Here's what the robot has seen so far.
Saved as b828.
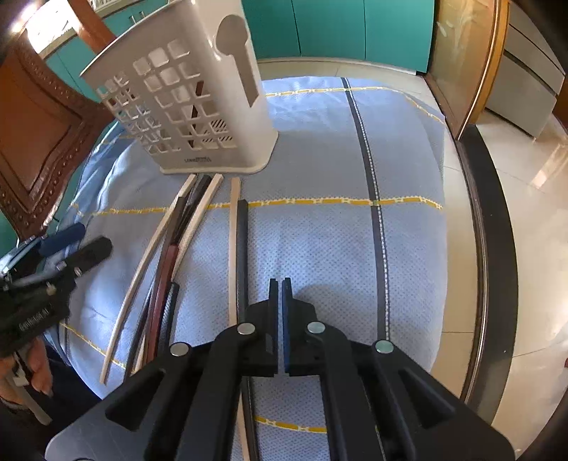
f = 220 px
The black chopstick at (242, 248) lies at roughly 6.2 inches from the camera.
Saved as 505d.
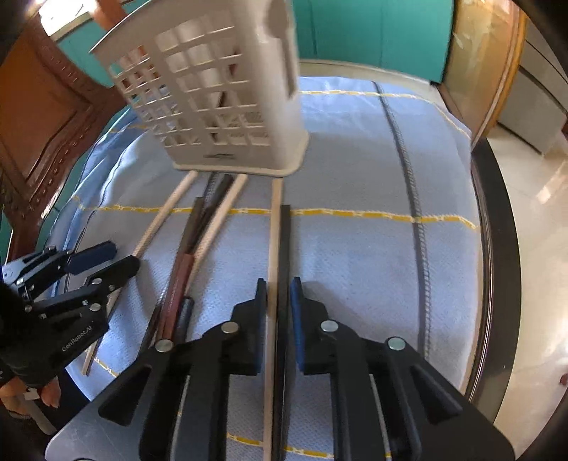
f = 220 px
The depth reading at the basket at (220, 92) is 4.6 inches.
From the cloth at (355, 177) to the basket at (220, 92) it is 4.5 inches.
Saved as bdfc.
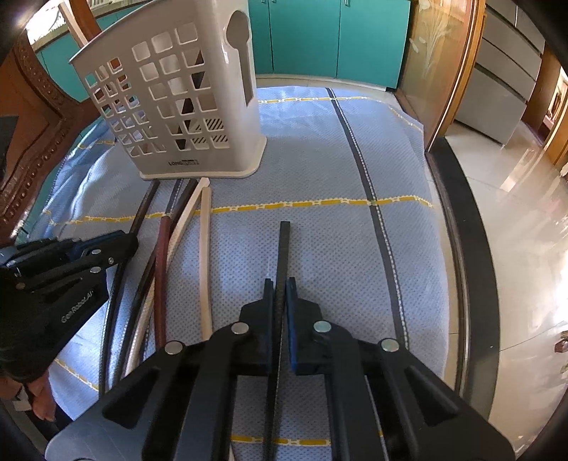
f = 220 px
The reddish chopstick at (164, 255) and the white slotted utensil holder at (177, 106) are 4.2 inches apart.
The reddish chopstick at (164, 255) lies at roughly 5.5 inches from the camera.
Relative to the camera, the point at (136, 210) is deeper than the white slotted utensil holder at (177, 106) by 2.0 inches.
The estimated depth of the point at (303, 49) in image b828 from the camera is 41.8 inches.
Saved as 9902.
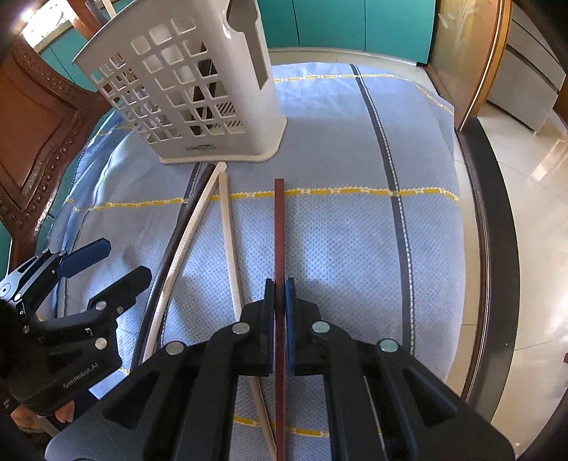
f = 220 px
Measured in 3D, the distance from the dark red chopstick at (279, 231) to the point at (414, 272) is 3.5 inches.
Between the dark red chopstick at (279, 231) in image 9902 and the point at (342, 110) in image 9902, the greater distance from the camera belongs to the point at (342, 110) in image 9902.
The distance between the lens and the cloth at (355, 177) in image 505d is 6.2 inches.
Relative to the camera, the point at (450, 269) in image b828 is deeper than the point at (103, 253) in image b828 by 15.2 inches.
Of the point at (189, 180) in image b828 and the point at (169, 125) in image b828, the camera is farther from the point at (189, 180) in image b828.
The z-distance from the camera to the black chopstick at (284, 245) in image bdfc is 5.6 inches.
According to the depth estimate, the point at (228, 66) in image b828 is 4.2 inches from the camera.
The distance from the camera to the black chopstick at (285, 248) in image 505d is 5.5 inches.
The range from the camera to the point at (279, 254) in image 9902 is 5.3 inches.
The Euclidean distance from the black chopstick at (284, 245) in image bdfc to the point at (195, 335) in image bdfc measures 3.2 inches.
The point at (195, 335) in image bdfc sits 4.6 inches from the camera.
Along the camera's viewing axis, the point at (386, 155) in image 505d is 6.3 inches out.
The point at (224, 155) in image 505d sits 6.7 inches from the camera.
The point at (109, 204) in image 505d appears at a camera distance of 7.7 inches.
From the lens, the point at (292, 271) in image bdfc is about 5.3 inches away.
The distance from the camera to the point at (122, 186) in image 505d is 8.0 inches.
